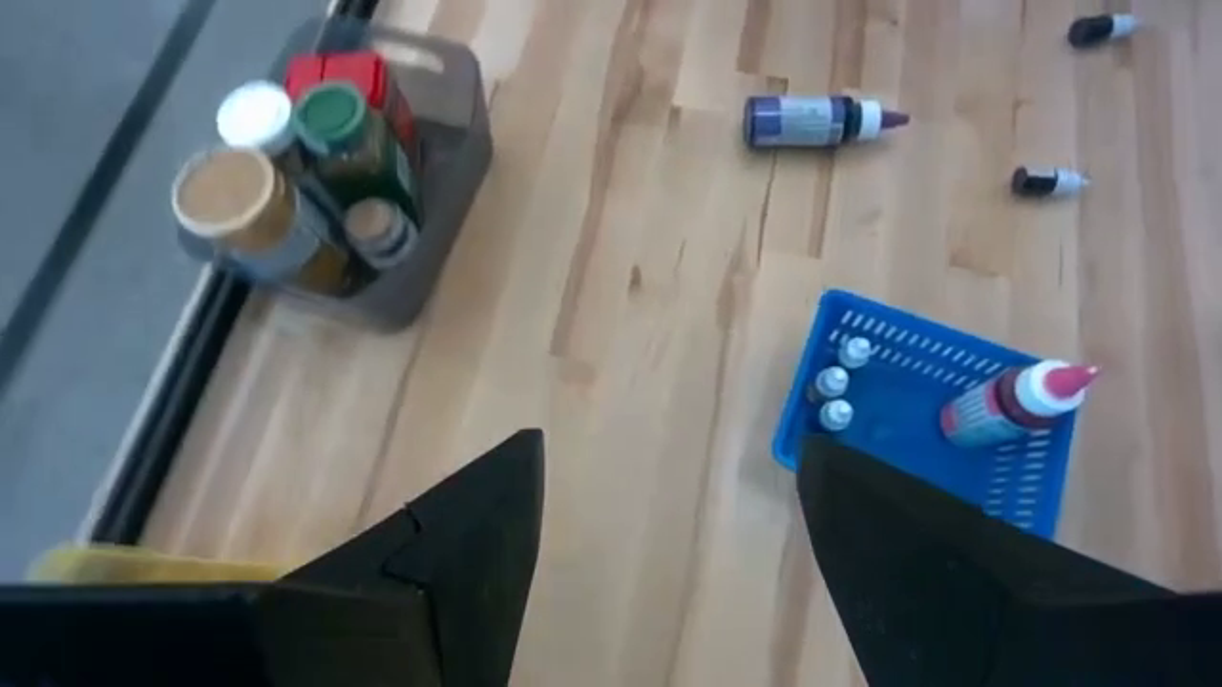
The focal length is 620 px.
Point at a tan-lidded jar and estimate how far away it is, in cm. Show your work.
Location: (243, 208)
Edge pixels: (240, 262), (294, 185)
Size in the image = √((294 - 240)² + (262 - 185)²) = 94 px
Physical size ≈ 5.4 cm
Distance from the camera = focal length · physical size / size in the image = 620 · 5.4 / 94 = 35.6 cm
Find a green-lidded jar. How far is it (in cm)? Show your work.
Location: (363, 168)
Edge pixels: (321, 182), (394, 138)
Size in the image = √((394 - 321)² + (182 - 138)²) = 85 px
Physical size ≈ 5.4 cm
Distance from the camera = focal length · physical size / size in the image = 620 · 5.4 / 85 = 39.4 cm
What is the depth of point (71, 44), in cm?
164.1
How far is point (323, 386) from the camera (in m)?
0.429
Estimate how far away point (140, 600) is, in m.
0.035
